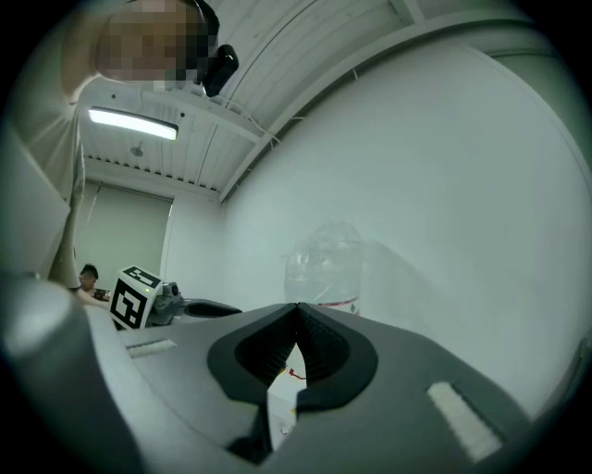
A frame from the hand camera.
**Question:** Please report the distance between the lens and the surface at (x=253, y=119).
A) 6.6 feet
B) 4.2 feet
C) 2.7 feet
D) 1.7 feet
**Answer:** B) 4.2 feet

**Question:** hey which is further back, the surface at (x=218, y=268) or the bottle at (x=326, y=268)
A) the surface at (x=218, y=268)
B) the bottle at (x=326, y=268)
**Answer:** A) the surface at (x=218, y=268)

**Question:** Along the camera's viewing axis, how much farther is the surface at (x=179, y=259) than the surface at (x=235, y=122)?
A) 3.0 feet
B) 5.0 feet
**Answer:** A) 3.0 feet

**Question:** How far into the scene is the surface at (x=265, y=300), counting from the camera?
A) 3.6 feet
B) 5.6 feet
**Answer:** A) 3.6 feet

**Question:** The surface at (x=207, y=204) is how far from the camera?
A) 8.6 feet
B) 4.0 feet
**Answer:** A) 8.6 feet

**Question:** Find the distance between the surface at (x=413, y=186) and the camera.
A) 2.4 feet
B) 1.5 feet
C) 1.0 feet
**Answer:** B) 1.5 feet

